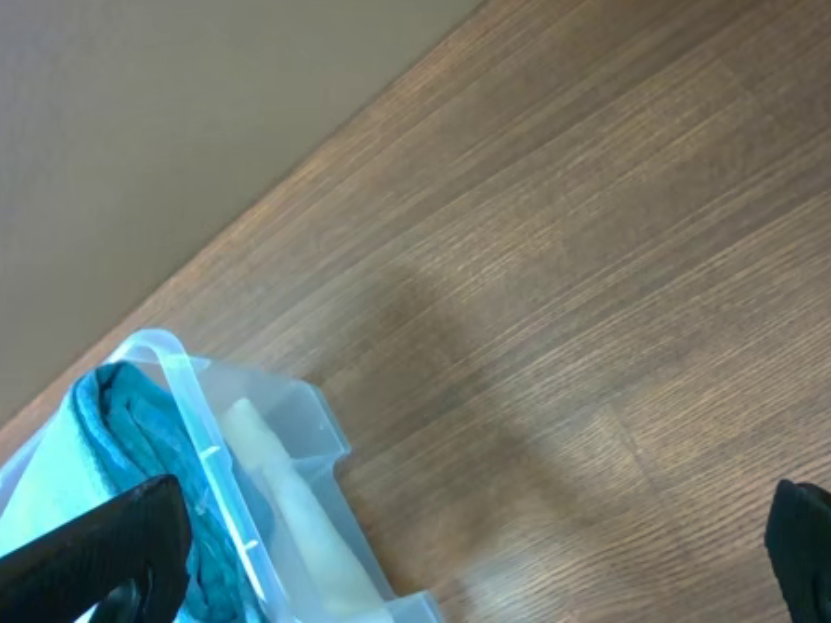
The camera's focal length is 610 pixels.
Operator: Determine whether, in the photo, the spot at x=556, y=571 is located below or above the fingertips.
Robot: Below
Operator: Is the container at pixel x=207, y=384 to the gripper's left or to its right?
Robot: Left
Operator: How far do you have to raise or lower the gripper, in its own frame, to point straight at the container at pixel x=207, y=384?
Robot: 105 millimetres down
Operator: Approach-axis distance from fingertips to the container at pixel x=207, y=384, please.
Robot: 191 millimetres
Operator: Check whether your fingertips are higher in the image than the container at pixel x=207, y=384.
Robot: No
